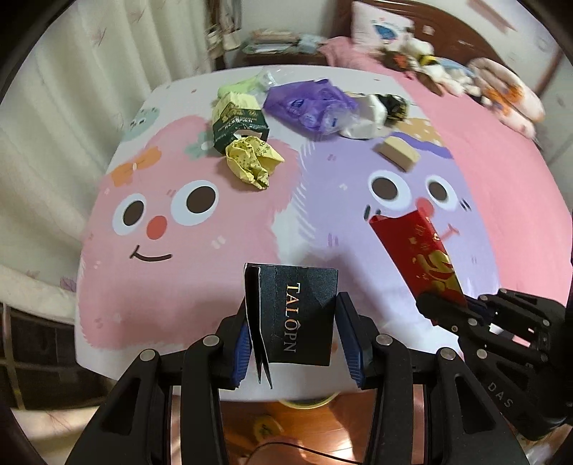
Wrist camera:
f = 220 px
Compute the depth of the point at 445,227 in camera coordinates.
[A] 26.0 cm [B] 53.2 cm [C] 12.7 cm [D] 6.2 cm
[A]
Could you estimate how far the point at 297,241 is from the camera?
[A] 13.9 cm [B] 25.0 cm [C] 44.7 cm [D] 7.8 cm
[B]
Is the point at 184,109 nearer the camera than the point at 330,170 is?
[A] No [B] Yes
[A]
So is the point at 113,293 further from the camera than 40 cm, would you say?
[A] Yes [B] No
[B]
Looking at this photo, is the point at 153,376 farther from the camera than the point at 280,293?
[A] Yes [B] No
[B]
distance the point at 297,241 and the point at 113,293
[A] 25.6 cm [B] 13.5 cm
[A]
